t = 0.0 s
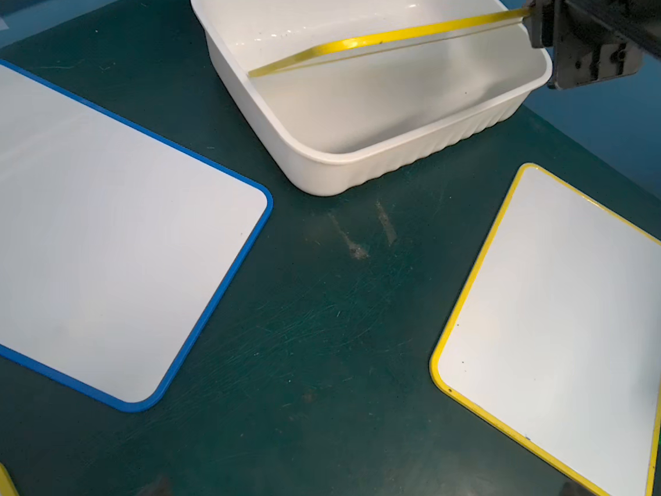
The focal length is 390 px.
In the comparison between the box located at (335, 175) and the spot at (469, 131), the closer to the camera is the box located at (335, 175).
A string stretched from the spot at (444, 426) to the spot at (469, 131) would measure 288 millimeters.
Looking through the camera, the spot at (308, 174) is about 340 millimeters away.
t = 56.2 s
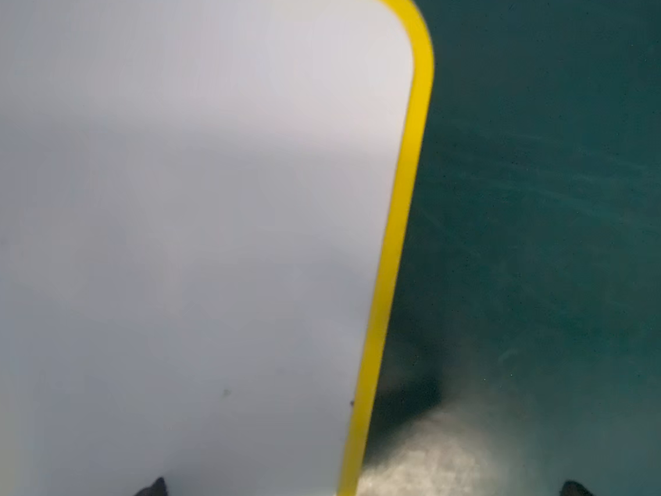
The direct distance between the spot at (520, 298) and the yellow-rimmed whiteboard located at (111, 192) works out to 115 millimeters.
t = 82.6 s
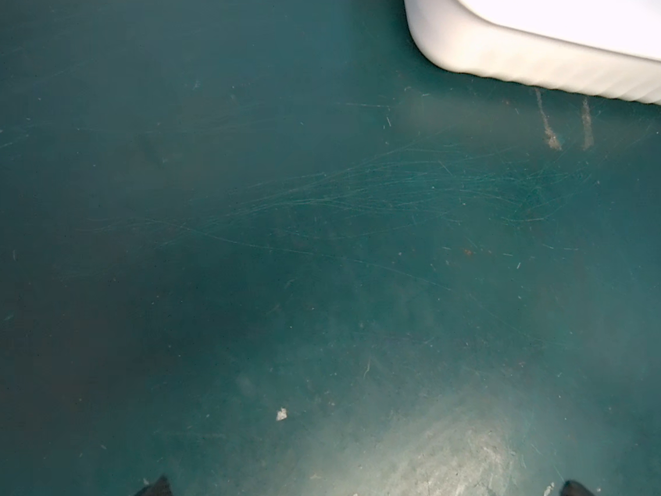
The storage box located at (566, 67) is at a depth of 297 millimeters.
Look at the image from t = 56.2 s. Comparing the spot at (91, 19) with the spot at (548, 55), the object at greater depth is the spot at (548, 55).
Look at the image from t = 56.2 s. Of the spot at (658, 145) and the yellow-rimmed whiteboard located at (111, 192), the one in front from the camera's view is the yellow-rimmed whiteboard located at (111, 192).
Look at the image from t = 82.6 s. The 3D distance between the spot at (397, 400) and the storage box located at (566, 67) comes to 271 millimeters.
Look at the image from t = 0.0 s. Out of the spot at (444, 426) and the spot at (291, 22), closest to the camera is the spot at (444, 426).
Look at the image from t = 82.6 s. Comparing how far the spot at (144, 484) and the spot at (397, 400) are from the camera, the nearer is the spot at (144, 484).
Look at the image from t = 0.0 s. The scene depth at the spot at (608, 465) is 304 millimeters.
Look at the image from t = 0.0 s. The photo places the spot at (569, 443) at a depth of 307 millimeters.
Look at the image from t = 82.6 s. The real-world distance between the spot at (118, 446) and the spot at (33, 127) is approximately 171 millimeters.
